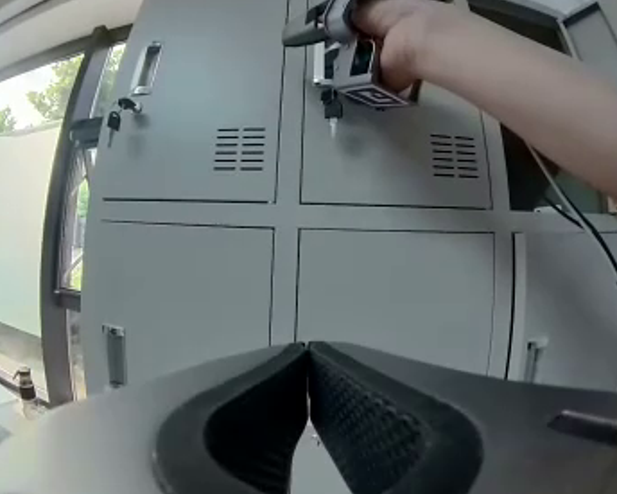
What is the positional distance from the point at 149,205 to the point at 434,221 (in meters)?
0.382

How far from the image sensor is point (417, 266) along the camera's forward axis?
330mm

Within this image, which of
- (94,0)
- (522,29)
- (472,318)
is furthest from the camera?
(94,0)

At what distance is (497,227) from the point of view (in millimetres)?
330

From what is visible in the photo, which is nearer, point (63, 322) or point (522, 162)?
point (522, 162)

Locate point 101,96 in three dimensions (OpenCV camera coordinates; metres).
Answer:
(-1.223, -0.857, 1.196)

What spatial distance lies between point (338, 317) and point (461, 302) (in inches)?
6.41

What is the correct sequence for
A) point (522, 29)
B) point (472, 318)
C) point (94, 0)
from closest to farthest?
1. point (472, 318)
2. point (522, 29)
3. point (94, 0)

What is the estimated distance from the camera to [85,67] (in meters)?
1.087

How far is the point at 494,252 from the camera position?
1.080 ft

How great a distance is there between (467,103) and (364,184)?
208mm

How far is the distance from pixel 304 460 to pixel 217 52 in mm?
603

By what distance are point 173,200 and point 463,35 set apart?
36.7 centimetres

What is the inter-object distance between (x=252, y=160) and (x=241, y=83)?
0.402 ft

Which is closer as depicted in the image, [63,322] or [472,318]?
[472,318]

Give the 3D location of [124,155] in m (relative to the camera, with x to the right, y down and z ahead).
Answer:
(-0.273, -0.130, 0.338)

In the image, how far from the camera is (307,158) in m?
0.333

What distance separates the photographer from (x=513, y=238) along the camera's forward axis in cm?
32.9

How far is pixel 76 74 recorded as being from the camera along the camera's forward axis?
3.742 ft

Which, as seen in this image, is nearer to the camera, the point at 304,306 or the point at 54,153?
the point at 304,306

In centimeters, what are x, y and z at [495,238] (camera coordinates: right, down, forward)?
(25.5, -0.7, 33.0)

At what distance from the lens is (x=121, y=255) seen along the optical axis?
33.5 cm

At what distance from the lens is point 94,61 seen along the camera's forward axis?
1.102 meters
